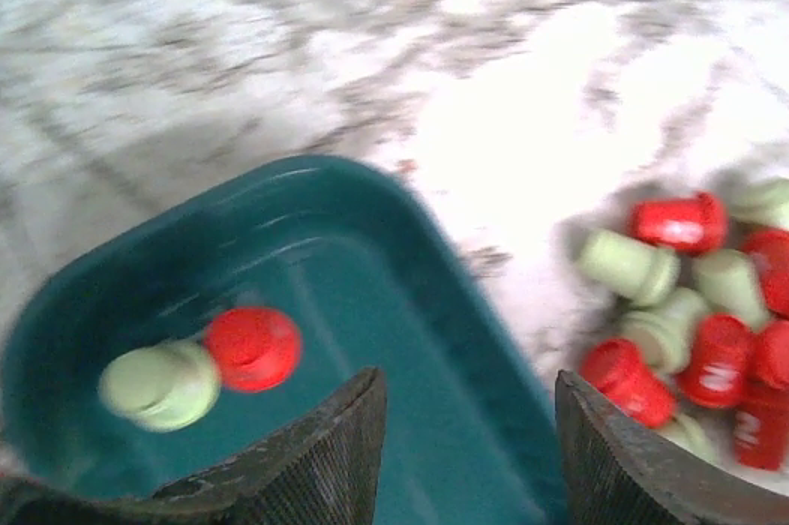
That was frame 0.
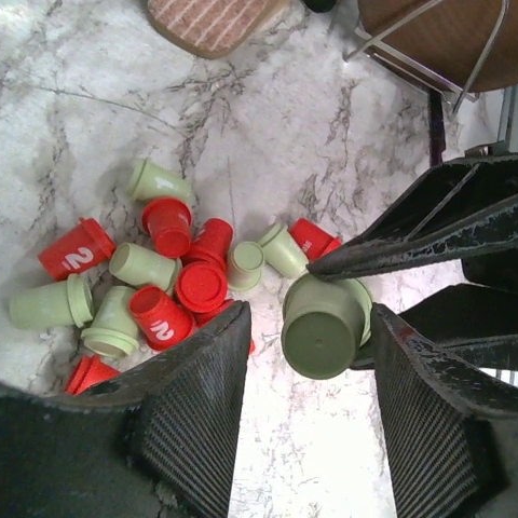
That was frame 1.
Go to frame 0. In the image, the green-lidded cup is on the right.
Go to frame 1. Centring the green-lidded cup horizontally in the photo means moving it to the right.
